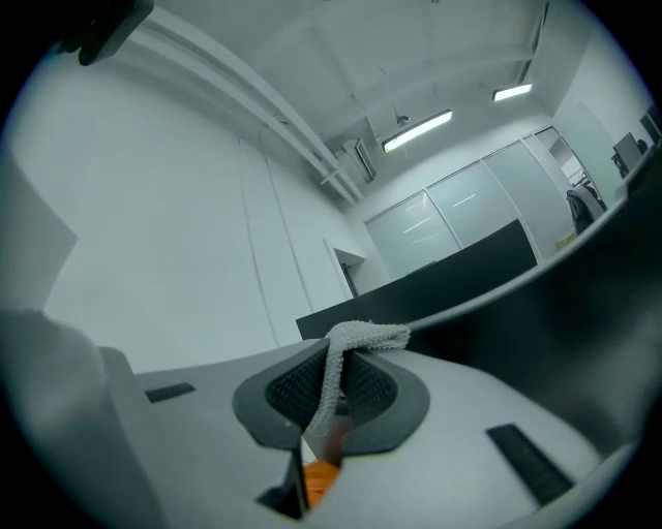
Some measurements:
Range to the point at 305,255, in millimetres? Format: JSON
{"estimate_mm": 1157}
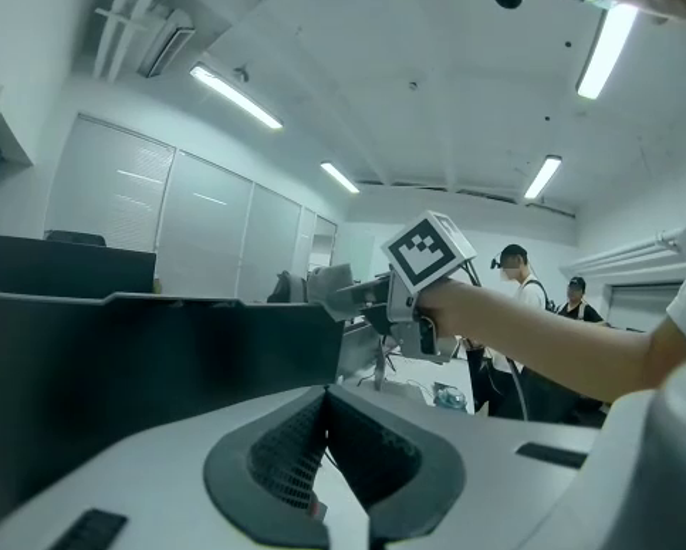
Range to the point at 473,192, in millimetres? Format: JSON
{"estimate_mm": 4268}
